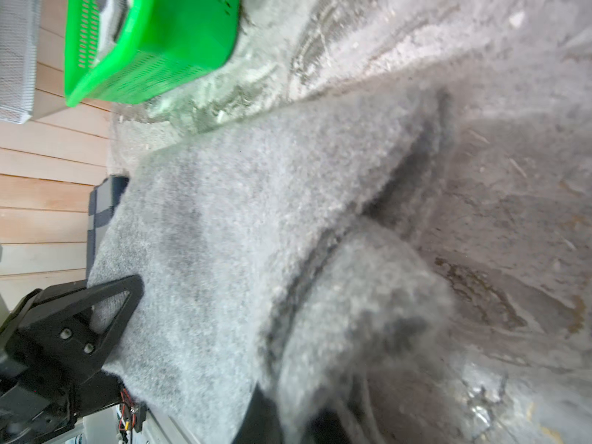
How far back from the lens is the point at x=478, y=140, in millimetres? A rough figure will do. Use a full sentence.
In this image, the depth of the point at x=478, y=140 is roughly 122 mm.
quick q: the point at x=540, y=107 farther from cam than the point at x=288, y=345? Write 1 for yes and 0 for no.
1
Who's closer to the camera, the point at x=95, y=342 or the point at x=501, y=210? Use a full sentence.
Of the point at x=501, y=210 and the point at x=95, y=342, the one nearer the lens is the point at x=501, y=210.
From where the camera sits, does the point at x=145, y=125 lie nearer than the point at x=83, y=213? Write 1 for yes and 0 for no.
1
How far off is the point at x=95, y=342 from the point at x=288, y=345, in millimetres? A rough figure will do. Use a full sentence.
Going straight from the point at x=288, y=345 to the point at x=95, y=342 covers 205 mm.
